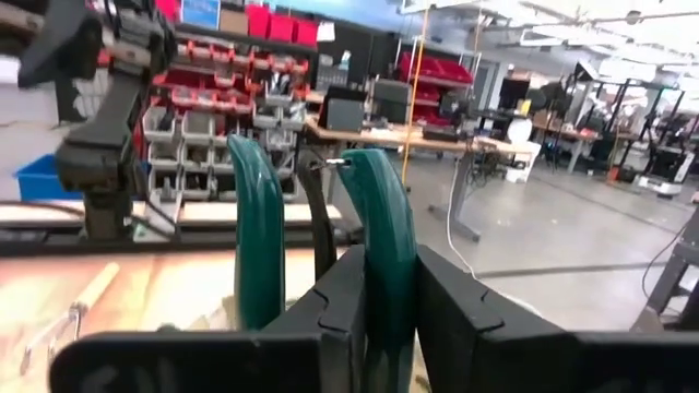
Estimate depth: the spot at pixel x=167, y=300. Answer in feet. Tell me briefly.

1.3 ft or so.

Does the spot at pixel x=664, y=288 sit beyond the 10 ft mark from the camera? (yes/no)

No

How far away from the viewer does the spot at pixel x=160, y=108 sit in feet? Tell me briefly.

Maybe 6.5 ft.

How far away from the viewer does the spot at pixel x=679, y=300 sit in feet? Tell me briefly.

6.8 ft, roughly.

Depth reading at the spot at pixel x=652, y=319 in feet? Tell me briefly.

The depth is 6.0 ft.

